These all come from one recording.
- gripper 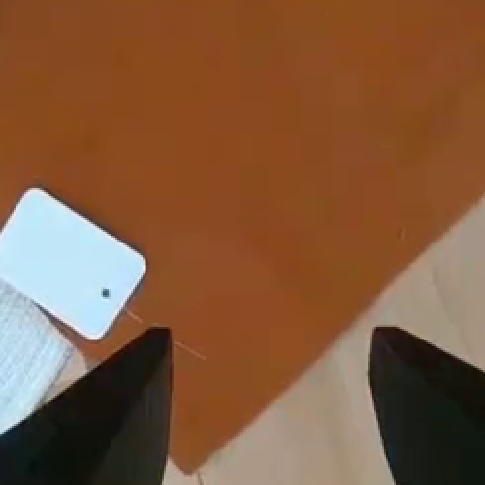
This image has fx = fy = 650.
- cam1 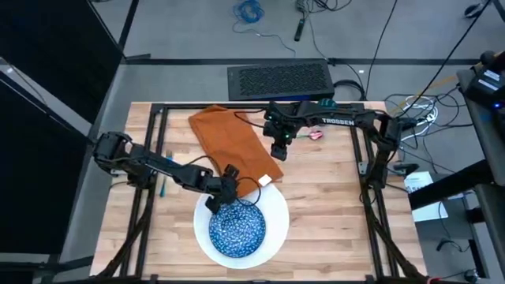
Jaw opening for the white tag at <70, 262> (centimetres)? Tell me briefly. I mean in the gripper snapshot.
3.6 cm, roughly.
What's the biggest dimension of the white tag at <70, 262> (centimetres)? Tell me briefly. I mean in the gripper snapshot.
Around 5.2 cm long.
